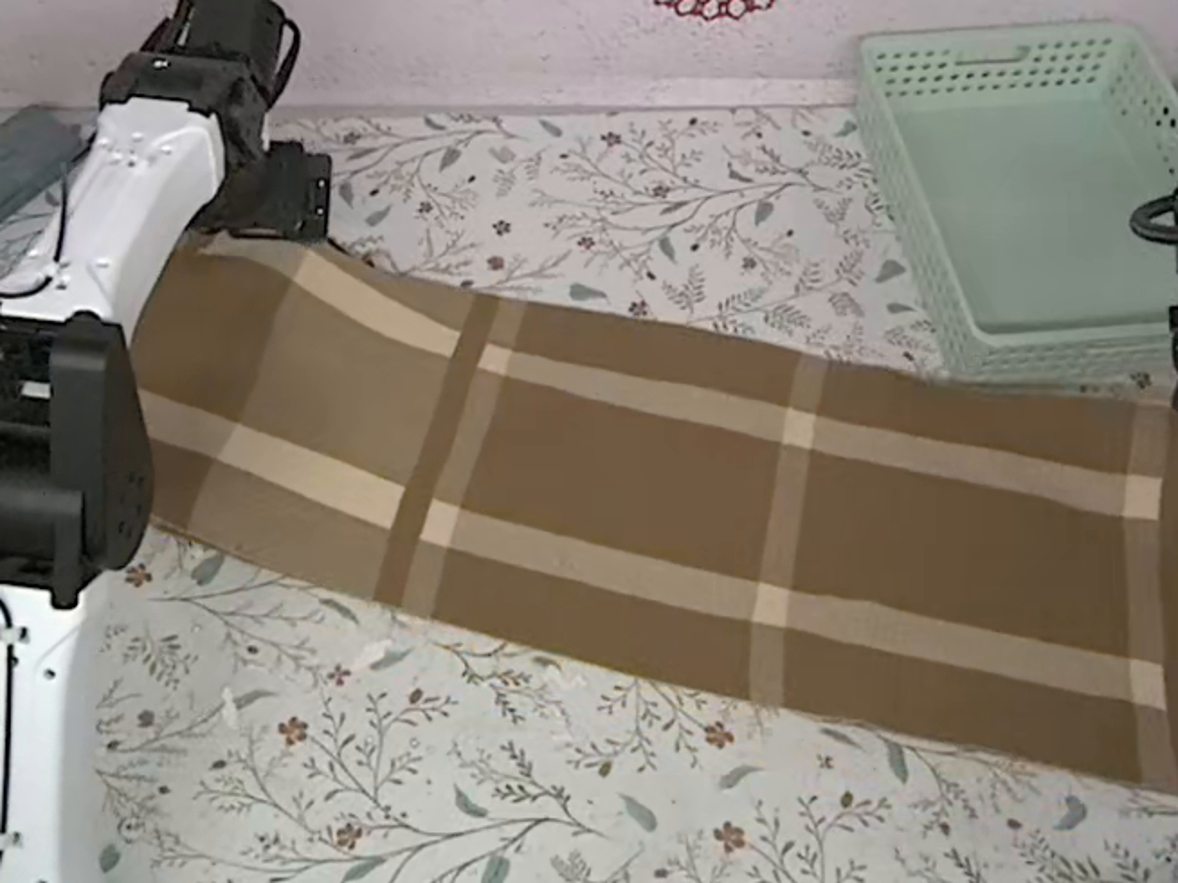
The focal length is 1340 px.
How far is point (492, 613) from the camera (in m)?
0.94
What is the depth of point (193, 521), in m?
0.94
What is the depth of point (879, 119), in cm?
113.3
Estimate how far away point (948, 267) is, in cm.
103.1
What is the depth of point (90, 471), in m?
0.60
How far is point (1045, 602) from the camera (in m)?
0.94
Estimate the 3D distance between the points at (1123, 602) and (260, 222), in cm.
65.6
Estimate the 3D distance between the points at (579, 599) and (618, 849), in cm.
16.6
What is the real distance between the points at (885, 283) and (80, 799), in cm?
74.3
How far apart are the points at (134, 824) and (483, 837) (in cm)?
22.1
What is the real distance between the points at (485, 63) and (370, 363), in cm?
34.1
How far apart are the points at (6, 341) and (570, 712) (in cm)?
46.8
